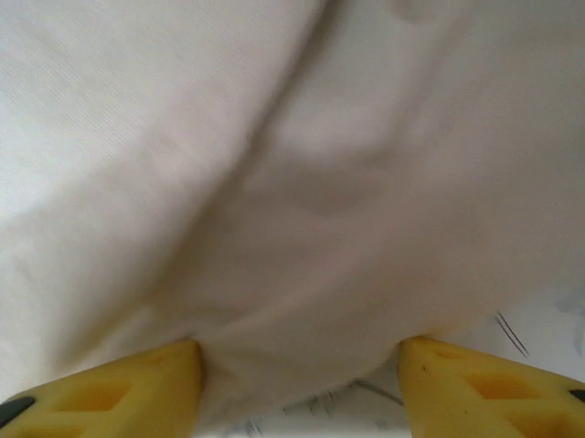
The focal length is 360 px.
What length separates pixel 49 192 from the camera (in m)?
0.09

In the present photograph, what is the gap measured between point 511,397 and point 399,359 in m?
0.03

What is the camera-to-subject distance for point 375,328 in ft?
0.31

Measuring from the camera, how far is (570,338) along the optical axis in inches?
3.83

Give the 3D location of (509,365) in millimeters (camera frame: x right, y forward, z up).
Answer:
(44, 72, -30)

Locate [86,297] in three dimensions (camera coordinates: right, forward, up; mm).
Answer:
(-55, 92, -20)

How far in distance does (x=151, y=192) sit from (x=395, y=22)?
0.07 m

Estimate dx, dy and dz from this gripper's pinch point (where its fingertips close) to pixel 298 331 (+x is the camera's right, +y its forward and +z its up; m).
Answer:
(0.000, 0.002, 0.005)

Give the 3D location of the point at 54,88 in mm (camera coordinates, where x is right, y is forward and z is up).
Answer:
(-60, 88, 33)

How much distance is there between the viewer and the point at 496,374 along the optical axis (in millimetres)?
70

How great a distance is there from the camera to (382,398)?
9.7cm

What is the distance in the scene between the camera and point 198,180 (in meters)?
0.09

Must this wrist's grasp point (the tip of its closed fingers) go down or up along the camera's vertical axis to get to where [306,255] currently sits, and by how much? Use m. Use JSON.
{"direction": "up", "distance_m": 0.026}

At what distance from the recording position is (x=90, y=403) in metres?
0.07

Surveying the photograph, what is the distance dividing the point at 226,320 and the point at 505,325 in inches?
2.99

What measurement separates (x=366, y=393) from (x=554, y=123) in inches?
3.45

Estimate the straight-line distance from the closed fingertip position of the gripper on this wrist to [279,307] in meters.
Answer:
0.01

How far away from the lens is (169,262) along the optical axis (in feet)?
0.30

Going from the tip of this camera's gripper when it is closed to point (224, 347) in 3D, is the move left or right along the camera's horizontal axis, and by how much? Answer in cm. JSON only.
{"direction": "left", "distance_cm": 2.0}

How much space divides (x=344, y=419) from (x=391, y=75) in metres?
0.09

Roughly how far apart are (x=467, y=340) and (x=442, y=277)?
0.063 ft

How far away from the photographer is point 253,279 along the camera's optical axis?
0.09 m
